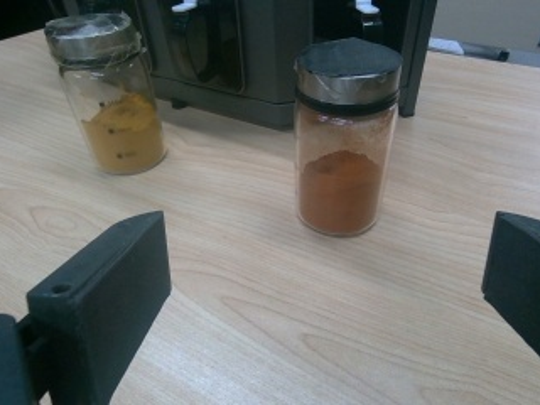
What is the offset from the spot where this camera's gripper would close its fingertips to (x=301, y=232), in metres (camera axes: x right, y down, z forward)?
(0.008, 0.016, 0.164)

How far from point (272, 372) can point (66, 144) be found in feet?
1.051

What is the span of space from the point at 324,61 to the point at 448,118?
245 mm

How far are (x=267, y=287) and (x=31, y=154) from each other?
289 mm

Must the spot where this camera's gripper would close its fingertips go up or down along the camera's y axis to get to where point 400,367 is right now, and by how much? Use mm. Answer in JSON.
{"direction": "down", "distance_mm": 83}

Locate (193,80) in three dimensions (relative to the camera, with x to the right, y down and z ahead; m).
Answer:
(-0.082, -0.132, 0.402)

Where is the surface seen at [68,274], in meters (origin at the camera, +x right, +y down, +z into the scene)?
(-0.035, 0.013, 0.066)

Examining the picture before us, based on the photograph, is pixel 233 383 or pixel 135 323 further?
pixel 233 383

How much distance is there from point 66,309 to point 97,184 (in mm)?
298

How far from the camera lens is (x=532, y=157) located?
1.089 feet

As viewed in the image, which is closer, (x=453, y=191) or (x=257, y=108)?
(x=453, y=191)

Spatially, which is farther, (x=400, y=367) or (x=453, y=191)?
(x=453, y=191)

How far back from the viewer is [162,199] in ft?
1.021

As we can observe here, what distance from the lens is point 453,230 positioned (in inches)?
10.57

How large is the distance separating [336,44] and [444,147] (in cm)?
18.2

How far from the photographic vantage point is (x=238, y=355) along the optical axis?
0.668ft

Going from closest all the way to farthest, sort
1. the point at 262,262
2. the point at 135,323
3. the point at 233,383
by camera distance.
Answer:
the point at 135,323 < the point at 233,383 < the point at 262,262

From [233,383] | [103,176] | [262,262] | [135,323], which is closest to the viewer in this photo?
[135,323]

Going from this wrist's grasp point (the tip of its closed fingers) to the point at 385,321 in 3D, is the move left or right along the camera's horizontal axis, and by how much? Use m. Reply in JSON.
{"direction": "right", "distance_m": 0.053}

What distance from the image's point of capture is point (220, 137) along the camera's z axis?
1.249 feet

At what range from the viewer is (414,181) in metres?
0.314

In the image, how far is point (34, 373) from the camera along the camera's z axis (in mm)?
59

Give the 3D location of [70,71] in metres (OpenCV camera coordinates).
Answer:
(-0.151, -0.099, 0.286)

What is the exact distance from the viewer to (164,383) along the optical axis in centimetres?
19.4

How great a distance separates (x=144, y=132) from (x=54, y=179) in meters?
0.094

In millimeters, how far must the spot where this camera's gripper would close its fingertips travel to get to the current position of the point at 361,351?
124

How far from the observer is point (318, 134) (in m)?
0.223
